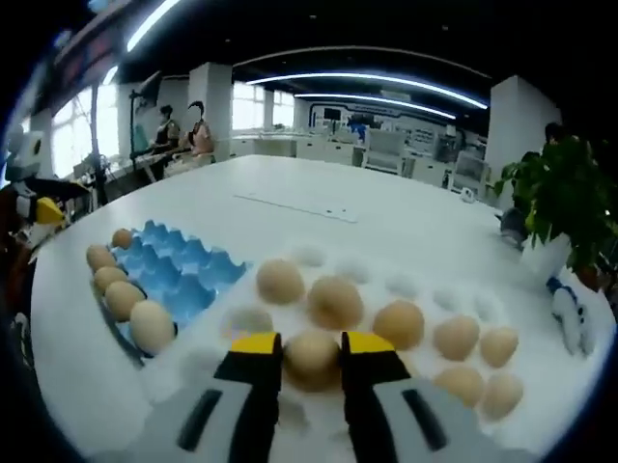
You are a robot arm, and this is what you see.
Tell me the x, y and z of the brown egg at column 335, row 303 as seen from the camera, in meters, with x right, y down, z forward.
Answer:
(0.017, 0.047, 0.141)
